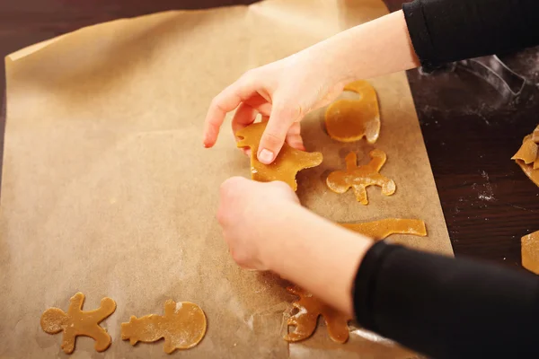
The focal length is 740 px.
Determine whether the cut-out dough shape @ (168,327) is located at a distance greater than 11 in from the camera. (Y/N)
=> Y
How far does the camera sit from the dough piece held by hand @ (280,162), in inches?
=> 27.5 in
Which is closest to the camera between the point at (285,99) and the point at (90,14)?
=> the point at (285,99)
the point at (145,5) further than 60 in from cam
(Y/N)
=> N
